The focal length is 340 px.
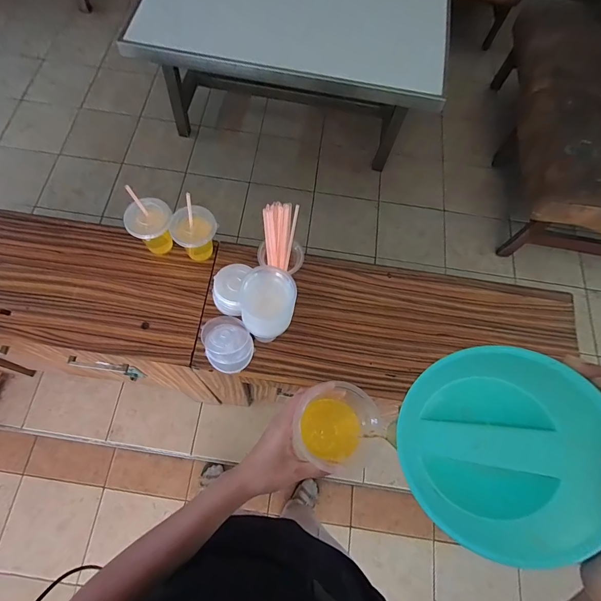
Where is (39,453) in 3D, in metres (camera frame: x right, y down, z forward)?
(-0.927, 0.542, 1.105)

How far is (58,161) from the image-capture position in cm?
143.0

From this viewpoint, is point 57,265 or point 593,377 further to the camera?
point 57,265

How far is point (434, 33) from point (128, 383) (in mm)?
1921

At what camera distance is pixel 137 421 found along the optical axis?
1.139 metres

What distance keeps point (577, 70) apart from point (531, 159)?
44.6 centimetres

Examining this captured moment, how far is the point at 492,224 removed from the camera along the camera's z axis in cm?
159.7

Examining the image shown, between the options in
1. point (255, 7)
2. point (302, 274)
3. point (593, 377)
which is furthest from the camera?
point (255, 7)

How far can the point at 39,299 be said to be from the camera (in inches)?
26.78

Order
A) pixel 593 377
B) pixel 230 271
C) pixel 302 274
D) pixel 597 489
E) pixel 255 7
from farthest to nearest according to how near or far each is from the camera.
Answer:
pixel 255 7
pixel 302 274
pixel 230 271
pixel 593 377
pixel 597 489

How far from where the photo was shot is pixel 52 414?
109.1 centimetres

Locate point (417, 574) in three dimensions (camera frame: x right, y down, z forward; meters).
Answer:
(0.394, 0.934, 1.135)

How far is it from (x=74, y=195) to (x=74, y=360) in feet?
3.346

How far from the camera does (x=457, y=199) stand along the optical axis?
1.659 m

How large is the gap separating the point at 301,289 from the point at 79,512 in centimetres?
109.3

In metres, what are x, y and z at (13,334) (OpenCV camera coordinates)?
(-0.584, 0.070, 0.648)

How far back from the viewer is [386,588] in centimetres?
110.2

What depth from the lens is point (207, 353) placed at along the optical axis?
65.4 centimetres

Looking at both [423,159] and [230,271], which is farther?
[423,159]

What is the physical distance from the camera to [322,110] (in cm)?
180.3

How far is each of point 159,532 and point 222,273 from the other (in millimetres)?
467

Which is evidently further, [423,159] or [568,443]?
[423,159]

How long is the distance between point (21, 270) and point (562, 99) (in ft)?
5.858
